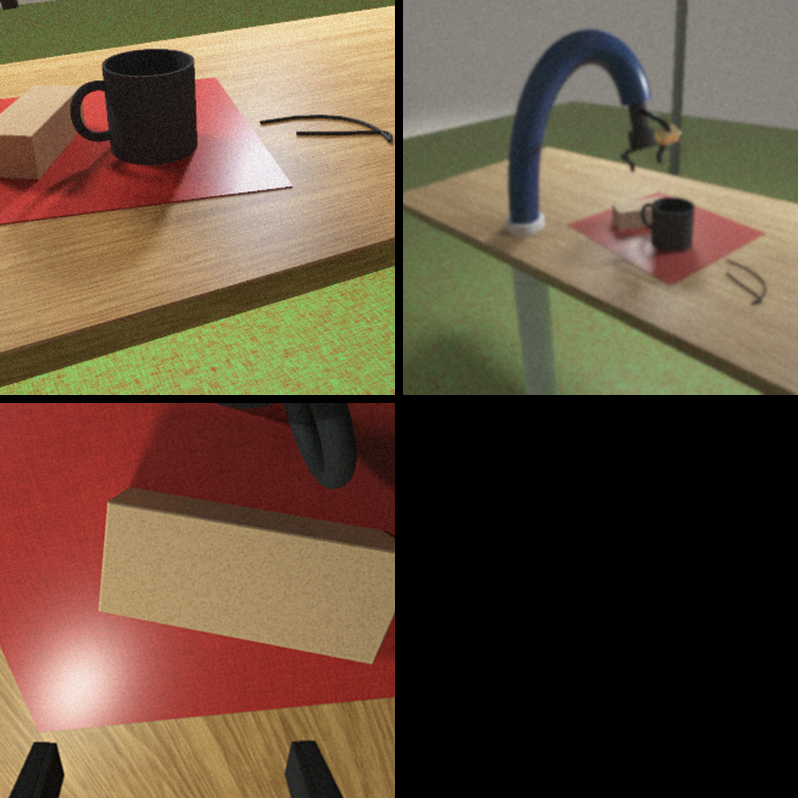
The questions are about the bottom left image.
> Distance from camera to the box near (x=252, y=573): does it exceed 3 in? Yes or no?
yes
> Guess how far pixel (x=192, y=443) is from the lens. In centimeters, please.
19.9 cm
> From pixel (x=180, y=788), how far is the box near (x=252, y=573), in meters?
0.202 m
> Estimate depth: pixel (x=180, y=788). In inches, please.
11.9 in
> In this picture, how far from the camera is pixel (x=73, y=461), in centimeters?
20.5 cm
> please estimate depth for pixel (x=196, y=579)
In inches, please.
7.1 in
